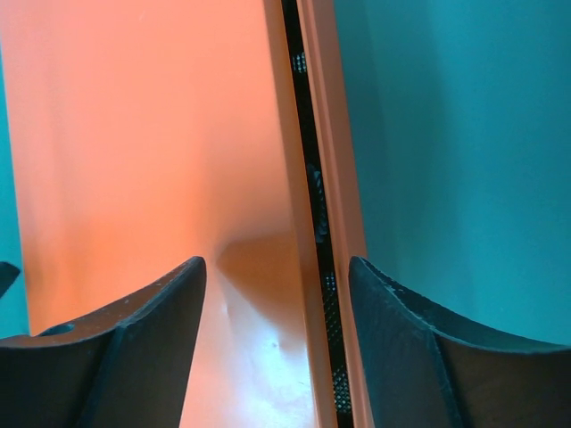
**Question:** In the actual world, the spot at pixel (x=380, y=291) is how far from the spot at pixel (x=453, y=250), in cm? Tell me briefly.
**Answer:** 10.1 cm

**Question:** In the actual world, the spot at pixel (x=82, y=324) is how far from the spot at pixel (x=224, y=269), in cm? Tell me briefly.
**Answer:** 6.9 cm

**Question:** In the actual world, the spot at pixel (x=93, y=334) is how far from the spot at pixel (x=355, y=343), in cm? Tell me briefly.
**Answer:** 9.1 cm

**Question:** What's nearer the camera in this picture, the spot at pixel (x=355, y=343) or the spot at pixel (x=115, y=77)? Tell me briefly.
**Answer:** The closer one is the spot at pixel (x=355, y=343).

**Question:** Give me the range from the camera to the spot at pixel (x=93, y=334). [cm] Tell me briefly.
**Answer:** It's roughly 6.7 cm from the lens.

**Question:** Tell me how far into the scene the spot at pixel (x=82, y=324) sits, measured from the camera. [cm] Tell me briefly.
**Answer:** 7.8 cm or so.

